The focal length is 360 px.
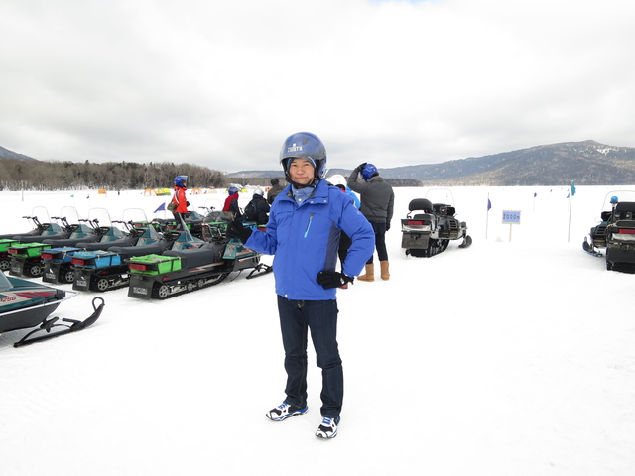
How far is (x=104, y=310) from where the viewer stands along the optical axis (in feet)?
16.3

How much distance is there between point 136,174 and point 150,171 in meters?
4.83

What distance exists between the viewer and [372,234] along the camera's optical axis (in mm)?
2170

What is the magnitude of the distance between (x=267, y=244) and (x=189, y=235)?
4.68m

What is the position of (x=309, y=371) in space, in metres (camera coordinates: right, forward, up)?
(-0.07, 3.04, -1.12)

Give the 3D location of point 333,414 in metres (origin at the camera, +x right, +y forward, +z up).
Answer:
(0.10, 2.21, -1.07)

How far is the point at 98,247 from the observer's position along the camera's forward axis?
22.9 ft

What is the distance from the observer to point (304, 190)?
2.22 m

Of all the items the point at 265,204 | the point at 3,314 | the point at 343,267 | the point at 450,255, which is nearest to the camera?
the point at 343,267

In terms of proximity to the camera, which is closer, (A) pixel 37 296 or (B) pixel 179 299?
(A) pixel 37 296

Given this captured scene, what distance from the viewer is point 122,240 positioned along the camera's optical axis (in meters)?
7.54

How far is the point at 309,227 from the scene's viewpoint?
2.15 m

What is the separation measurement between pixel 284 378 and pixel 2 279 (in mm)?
3263

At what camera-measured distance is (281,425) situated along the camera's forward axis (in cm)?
231

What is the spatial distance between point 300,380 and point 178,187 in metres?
6.60

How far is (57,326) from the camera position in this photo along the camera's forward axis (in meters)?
4.33

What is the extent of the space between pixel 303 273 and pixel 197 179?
82.5 meters

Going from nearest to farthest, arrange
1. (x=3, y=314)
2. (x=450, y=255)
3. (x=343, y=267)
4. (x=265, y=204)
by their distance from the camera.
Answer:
(x=343, y=267) → (x=3, y=314) → (x=265, y=204) → (x=450, y=255)

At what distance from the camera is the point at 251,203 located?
14.3 feet

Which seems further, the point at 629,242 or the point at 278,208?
the point at 629,242

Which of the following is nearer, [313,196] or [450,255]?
[313,196]

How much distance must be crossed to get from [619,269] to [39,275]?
1054 centimetres

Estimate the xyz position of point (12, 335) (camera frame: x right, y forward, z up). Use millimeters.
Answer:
(-3455, 4105, -1107)
